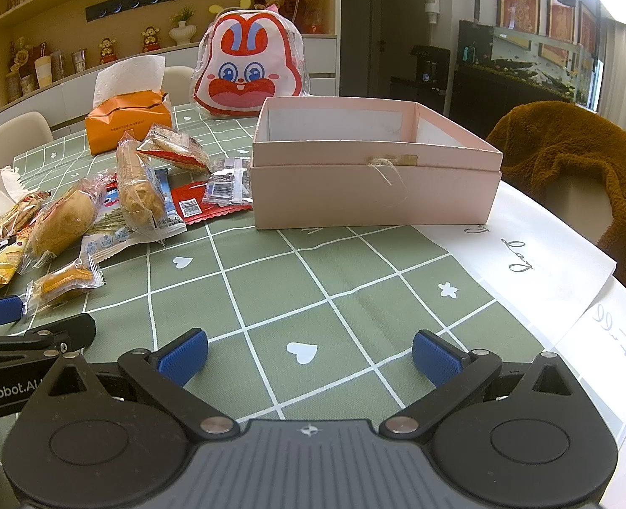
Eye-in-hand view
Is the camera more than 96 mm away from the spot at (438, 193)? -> Yes.
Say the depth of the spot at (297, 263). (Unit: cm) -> 20.1 cm.
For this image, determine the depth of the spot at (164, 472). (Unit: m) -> 0.039 m.
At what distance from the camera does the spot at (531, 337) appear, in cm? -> 15.1 cm.
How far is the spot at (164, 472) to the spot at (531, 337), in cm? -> 19.2 cm.
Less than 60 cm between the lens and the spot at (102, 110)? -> Yes.
